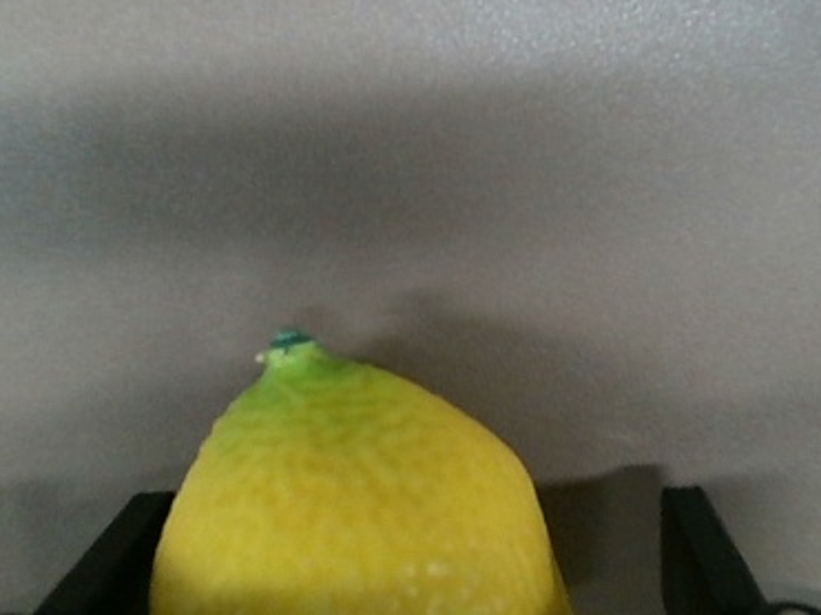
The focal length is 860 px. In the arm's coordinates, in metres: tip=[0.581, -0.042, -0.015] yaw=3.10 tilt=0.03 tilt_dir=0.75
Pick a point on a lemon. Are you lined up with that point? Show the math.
Lemon: pixel (357, 567)
Going straight down, the gripper lands at: (422, 505)
Gap right in the image ≈ -0.003 m
Gap up in the image ≈ 0.023 m, after correcting for the viewing angle (in raw pixels, the point is below the landing spot)
Image right, in the arm's axes = (cos(yaw), sin(yaw)) = (cos(3.10), sin(3.10)) = (-0.999, 0.042)
Image up, in the arm's axes = (-sin(yaw), cos(yaw)) = (-0.042, -0.999)
Move = gap right * image right + gap up * image up = -0.003 * (-0.999, 0.042) + 0.023 * (-0.042, -0.999) = (0.002, -0.023) m
New position = tip + move = (0.581, -0.042) + (0.002, -0.023) = (0.583, -0.065) m
Length of the move = sqrt(0.002^2 + (-0.023)^2) = 0.023 m
Lined up (within 0.02 m)? 0.023 >= 0.02, so no
